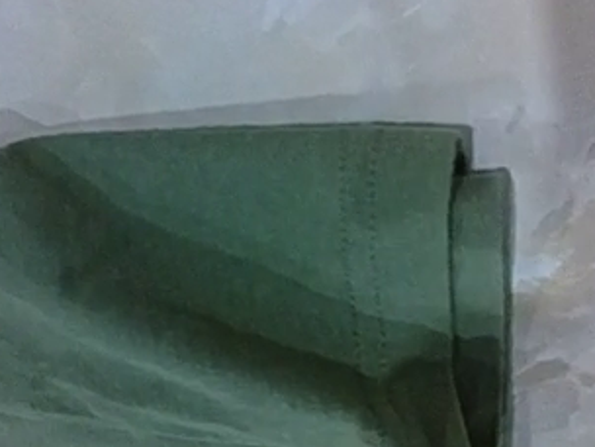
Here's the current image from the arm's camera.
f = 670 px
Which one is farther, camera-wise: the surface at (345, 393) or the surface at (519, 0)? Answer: The surface at (345, 393)
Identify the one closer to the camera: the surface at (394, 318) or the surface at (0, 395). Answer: The surface at (394, 318)
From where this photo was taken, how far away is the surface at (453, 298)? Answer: 14.0cm
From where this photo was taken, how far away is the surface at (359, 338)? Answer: 15.0cm
